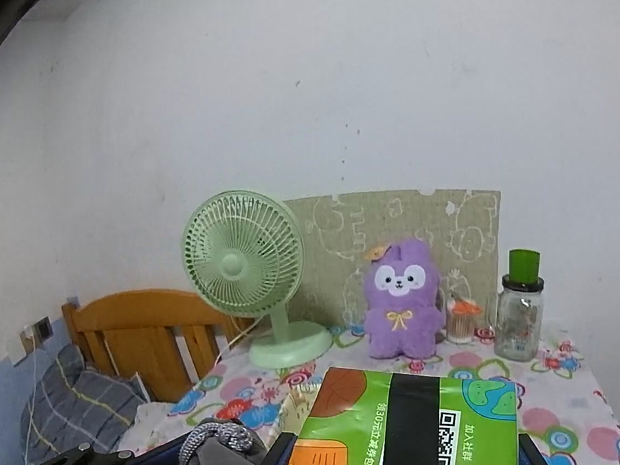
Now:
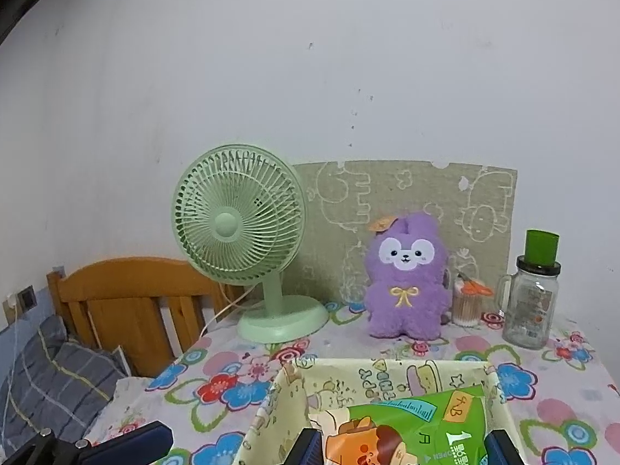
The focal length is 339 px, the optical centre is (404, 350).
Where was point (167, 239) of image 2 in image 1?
[177, 272]
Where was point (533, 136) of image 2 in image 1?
[513, 156]
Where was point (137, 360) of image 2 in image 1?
[155, 386]
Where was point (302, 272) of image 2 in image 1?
[307, 299]
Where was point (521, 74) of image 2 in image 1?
[497, 97]
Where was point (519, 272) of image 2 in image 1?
[505, 291]
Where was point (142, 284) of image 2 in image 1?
[156, 315]
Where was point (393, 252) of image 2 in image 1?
[388, 279]
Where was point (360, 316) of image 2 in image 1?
[362, 339]
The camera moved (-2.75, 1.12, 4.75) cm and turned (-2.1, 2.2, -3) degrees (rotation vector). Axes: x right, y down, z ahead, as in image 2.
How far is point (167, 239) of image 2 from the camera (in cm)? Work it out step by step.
Match in image 1: (177, 272)
Lens distortion: too large to triangulate
Depth by eye ≈ 64.0 cm
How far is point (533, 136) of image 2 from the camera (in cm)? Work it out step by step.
Match in image 1: (513, 156)
Lens distortion: too large to triangulate
Depth by eye ≈ 48.7 cm
